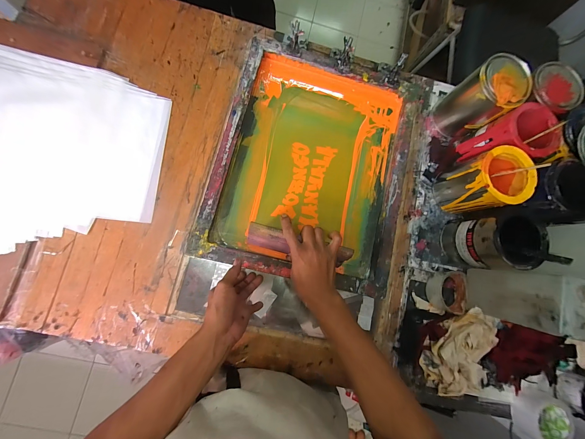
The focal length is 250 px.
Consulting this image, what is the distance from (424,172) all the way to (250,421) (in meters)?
0.59

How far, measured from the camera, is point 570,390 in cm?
54.0

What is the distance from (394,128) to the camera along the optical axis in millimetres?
593

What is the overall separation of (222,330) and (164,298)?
203 mm

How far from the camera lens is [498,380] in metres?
0.54

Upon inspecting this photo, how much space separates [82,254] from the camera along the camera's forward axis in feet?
1.58

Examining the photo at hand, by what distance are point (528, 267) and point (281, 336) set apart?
47.4 centimetres

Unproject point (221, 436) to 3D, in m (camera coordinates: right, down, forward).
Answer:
(-0.082, 0.249, 0.286)

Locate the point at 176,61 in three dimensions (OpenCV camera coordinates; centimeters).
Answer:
(-26.0, -35.3, 55.9)

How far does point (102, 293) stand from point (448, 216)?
74.8cm

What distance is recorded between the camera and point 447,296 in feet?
1.86

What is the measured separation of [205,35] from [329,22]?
1.24 metres

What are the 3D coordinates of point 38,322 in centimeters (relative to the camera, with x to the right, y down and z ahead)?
(-46.2, 18.8, 45.4)

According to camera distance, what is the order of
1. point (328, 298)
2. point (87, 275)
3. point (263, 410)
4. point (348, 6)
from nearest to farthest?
point (263, 410), point (328, 298), point (87, 275), point (348, 6)

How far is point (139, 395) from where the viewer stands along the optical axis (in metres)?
0.32

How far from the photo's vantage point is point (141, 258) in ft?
1.64

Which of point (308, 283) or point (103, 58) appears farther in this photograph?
point (103, 58)

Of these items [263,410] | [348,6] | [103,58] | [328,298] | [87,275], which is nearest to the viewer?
[263,410]

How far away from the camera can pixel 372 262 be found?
0.54 metres

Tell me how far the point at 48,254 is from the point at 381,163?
2.314ft

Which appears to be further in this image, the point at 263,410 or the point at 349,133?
the point at 349,133

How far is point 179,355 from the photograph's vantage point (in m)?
0.34

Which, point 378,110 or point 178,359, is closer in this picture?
point 178,359
